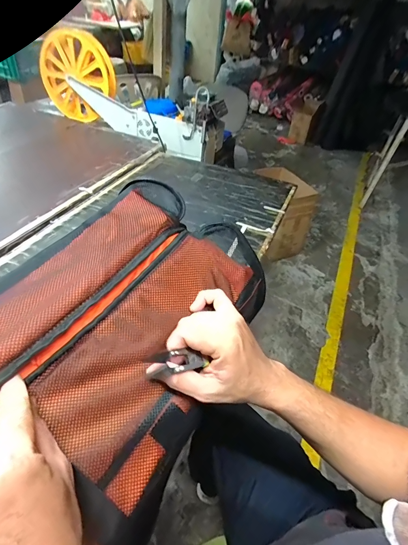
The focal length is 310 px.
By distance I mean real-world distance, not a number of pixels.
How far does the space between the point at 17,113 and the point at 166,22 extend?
131.5 cm

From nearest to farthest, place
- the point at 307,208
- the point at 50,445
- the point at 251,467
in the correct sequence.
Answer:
1. the point at 50,445
2. the point at 251,467
3. the point at 307,208

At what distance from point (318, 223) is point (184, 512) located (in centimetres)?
203.6

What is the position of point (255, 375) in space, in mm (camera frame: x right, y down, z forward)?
(55, 110, 330)

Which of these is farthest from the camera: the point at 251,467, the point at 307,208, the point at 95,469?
the point at 307,208

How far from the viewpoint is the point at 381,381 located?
143.6 centimetres

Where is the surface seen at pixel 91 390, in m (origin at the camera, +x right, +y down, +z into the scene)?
(-0.109, 0.114, 0.300)

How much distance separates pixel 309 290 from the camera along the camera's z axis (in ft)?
6.154

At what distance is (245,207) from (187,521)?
3.450ft

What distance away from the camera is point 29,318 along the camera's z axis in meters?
0.288

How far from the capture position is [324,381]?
1.446 meters

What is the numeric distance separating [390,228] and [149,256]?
264.7 centimetres

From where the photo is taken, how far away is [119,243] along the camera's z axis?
14.38 inches

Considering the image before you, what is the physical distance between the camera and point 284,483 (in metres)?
0.535

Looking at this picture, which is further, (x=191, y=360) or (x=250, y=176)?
(x=250, y=176)

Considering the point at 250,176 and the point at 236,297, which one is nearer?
the point at 236,297

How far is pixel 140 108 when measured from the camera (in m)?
1.466

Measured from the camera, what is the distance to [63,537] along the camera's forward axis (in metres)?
0.194

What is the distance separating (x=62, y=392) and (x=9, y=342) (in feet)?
0.213

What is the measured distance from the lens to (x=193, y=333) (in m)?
0.312

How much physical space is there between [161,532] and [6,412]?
1.053 meters

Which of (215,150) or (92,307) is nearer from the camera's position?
(92,307)

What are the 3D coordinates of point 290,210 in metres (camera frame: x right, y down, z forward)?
(0.514, -0.371, 1.842)
